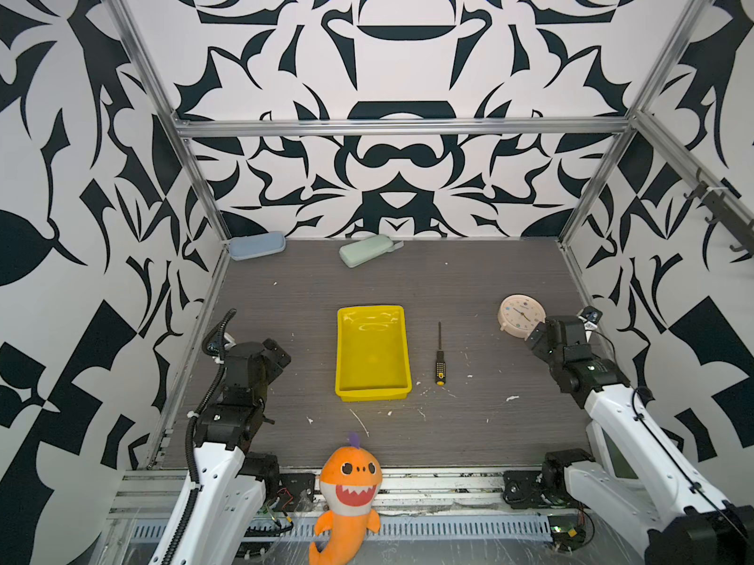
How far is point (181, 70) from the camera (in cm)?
85.9
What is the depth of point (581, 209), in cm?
116.1
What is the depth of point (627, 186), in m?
0.976
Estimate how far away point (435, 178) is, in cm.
110.0
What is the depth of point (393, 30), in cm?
79.7
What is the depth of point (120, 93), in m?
0.797
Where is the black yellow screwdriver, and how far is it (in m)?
(440, 366), 0.913 m
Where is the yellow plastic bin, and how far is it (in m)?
(372, 364), 0.938 m
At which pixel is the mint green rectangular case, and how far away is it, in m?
(353, 255), 1.164 m
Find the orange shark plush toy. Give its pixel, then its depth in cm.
(350, 477), 69.4 cm
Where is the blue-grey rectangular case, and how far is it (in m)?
(248, 246), 1.190 m
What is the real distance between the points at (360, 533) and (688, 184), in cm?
96.3
